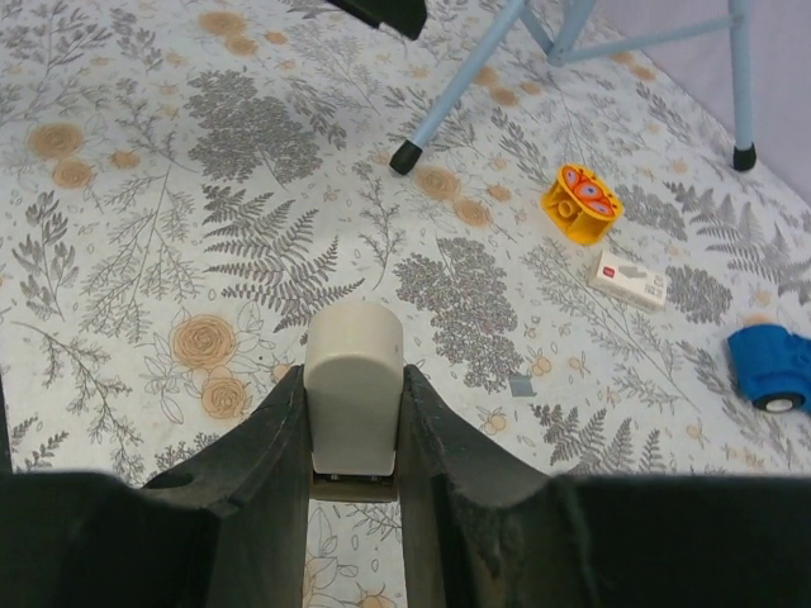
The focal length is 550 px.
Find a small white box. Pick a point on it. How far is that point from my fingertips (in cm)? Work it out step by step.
Where the fingertips would meet: at (354, 377), depth: about 14.9 cm
Small white box: at (622, 279), depth: about 41.4 cm
Ahead = object depth - fingertip depth = 41.4 - 14.9 = 26.5 cm
Right of the fingertips: about 20.2 cm
Down from the fingertips: about -4.2 cm
Distance = sqrt(ahead^2 + right^2 + down^2) = sqrt(26.5^2 + 20.2^2 + (-4.2)^2) = 33.6 cm
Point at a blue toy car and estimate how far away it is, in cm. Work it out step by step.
Pixel: (797, 373)
Edges: (796, 409), (810, 339)
Apparent span = sqrt((810 - 796)^2 + (409 - 339)^2) = 71 px
True span: about 5.0 cm
Distance = focal length * true span / apparent span = 550 * 5.0 / 71 = 38.7 cm
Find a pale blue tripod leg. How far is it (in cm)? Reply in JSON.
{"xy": [402, 161], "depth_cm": 44.7}
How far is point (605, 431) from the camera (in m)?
0.358
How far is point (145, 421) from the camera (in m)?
0.313
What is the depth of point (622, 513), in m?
0.032
